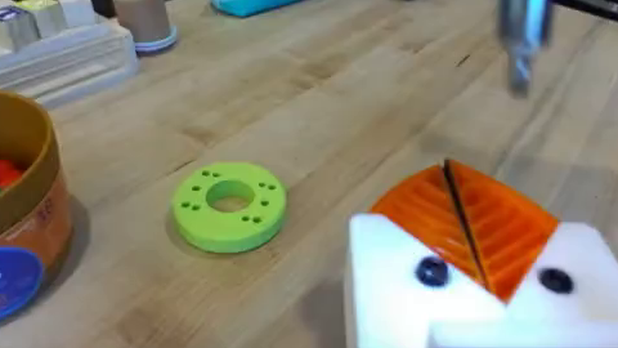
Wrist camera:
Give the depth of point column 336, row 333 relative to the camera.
31.3 cm
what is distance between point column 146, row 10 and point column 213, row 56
9.1 cm
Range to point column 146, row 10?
55.5 cm
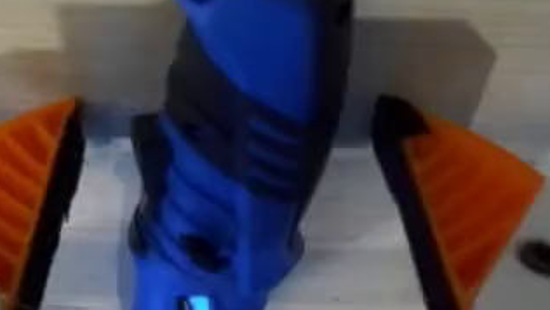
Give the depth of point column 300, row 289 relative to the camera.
27.6 cm
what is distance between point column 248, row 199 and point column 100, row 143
5.5 cm
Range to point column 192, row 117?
17.4 cm
